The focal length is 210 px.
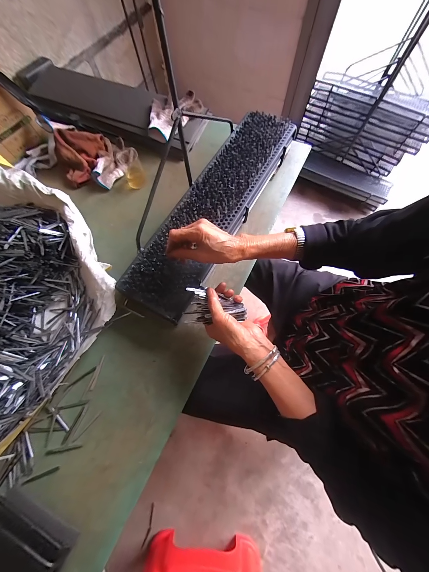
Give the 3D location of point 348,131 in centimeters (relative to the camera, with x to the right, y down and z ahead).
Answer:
(71.7, -82.6, 113.4)

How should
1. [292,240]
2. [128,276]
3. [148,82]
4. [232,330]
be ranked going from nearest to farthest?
[232,330] → [292,240] → [128,276] → [148,82]

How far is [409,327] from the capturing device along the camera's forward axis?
0.717 feet

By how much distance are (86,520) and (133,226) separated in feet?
1.899

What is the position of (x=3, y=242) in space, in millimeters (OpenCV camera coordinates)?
(-464, -95, 465)

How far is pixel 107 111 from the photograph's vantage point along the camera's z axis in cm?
71.3

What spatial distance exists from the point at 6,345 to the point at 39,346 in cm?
5.3

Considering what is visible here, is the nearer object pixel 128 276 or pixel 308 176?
pixel 128 276

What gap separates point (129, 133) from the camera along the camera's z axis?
66.0cm

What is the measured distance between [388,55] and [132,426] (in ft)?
5.835

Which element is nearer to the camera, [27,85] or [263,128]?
[263,128]

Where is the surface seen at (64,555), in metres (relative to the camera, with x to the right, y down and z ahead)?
(-0.214, 0.385, 0.302)

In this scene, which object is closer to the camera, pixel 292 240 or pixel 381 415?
pixel 381 415

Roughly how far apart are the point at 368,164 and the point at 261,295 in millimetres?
1210

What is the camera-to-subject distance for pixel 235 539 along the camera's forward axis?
0.766m

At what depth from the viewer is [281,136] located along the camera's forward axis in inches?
21.31

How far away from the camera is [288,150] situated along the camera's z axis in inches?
24.04

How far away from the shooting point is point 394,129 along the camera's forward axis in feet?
3.412

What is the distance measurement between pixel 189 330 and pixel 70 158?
0.593 metres

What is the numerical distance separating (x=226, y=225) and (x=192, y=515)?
1.057 metres

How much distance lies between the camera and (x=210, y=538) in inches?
30.42

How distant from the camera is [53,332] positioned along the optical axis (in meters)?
0.465

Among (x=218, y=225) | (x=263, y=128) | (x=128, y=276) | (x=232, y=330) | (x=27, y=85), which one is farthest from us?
(x=27, y=85)
